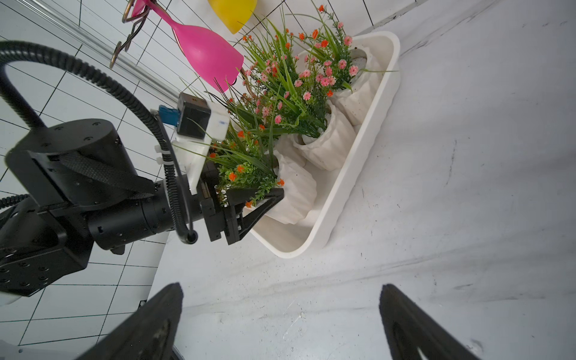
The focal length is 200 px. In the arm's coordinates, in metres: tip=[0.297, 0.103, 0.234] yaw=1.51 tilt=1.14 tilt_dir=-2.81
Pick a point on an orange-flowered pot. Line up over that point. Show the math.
Orange-flowered pot: pixel (296, 192)
Going straight down, the gripper lands at: (397, 304)
Gap right in the picture ≈ -0.084 m
Gap up in the picture ≈ 0.133 m
Picture right, in the arm's axes = (cos(yaw), sin(yaw)) = (cos(1.51), sin(1.51)) = (0.061, 0.998)
Picture up, in the arm's axes = (-sin(yaw), cos(yaw)) = (-0.998, 0.061)
Move = gap right × picture right + gap up × picture up = -0.084 × (0.061, 0.998) + 0.133 × (-0.998, 0.061) = (-0.138, -0.076) m
Target = tip + move = (0.297, 0.103) + (-0.138, -0.076) = (0.159, 0.027) m
Distance to move = √((-0.138)² + (-0.076)²) = 0.158 m
Lined up before the move (within 0.02 m)? 0.158 ≥ 0.02, so no
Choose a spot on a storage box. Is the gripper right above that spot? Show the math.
Storage box: pixel (359, 162)
Going straight down, the gripper lands at: (397, 304)
Gap right in the picture ≈ 0.003 m
Gap up in the picture ≈ 0.165 m
Picture right, in the arm's axes = (cos(yaw), sin(yaw)) = (cos(1.51), sin(1.51)) = (0.061, 0.998)
Picture up, in the arm's axes = (-sin(yaw), cos(yaw)) = (-0.998, 0.061)
Move = gap right × picture right + gap up × picture up = 0.003 × (0.061, 0.998) + 0.165 × (-0.998, 0.061) = (-0.164, 0.013) m
Target = tip + move = (0.297, 0.103) + (-0.164, 0.013) = (0.133, 0.116) m
Distance to move = √((-0.164)² + 0.013²) = 0.165 m
Lined up (within 0.02 m)? 0.165 ≥ 0.02, so no
